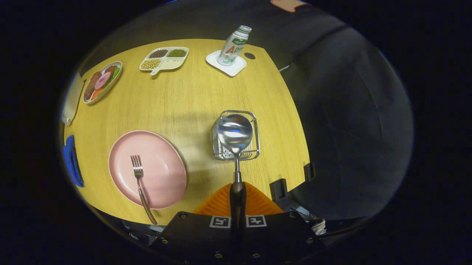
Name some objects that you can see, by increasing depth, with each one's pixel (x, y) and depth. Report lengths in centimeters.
1. pink plate: [163, 182], 21.5 cm
2. white divided tray: [167, 63], 27.0 cm
3. white square plate: [239, 63], 39.2 cm

